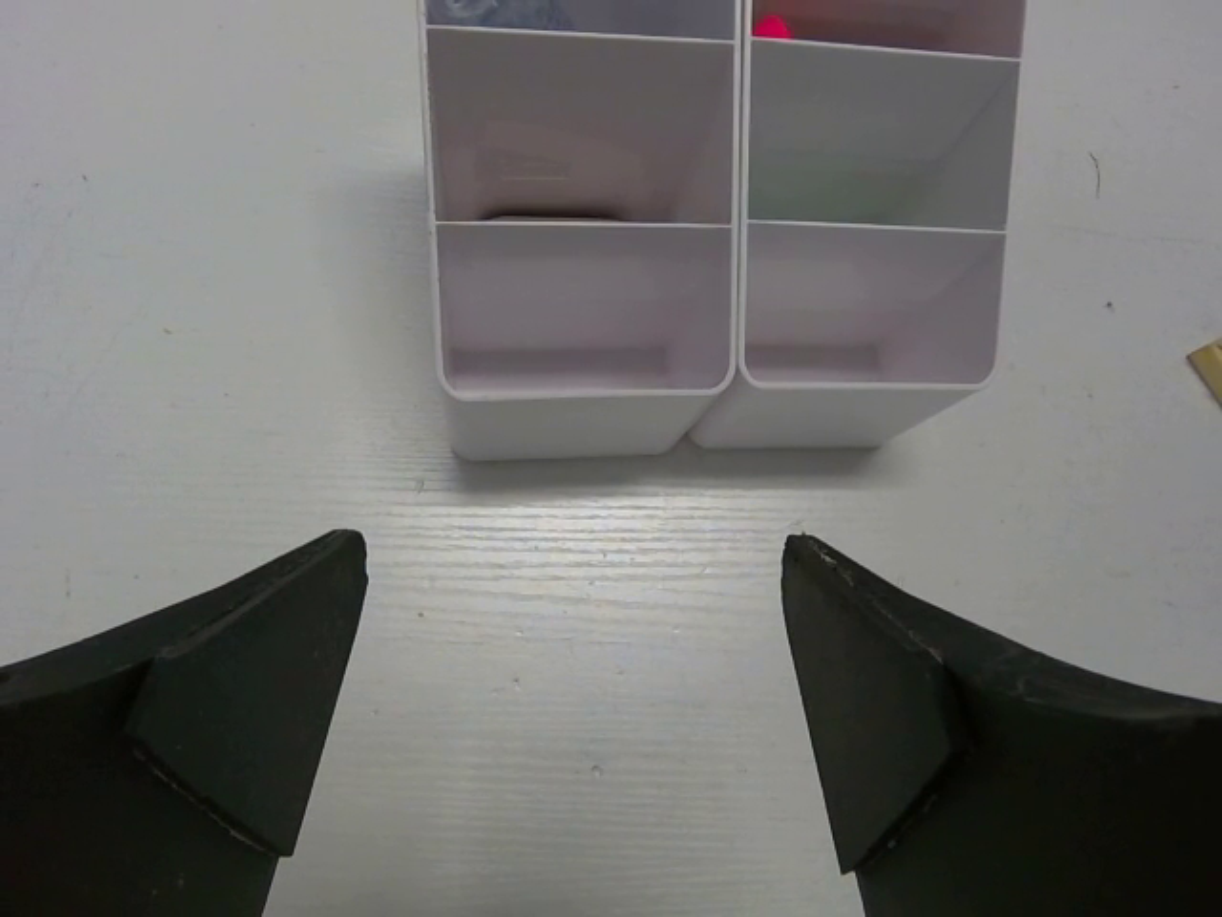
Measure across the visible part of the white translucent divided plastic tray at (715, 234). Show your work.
Real size ~ 18.9 cm
Edges: (434, 230), (1003, 230)
Size in the image = 1003 - 434 = 569 px
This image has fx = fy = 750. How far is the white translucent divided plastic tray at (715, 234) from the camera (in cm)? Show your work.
Distance = focal length * real size / size in the image = 750 * 18.9 / 569 = 24.9 cm
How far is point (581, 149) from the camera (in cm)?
26.8
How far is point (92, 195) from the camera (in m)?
0.305
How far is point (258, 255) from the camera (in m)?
0.308
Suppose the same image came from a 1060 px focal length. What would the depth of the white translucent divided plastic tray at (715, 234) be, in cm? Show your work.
Distance = focal length * real size / size in the image = 1060 * 18.9 / 569 = 35.2 cm
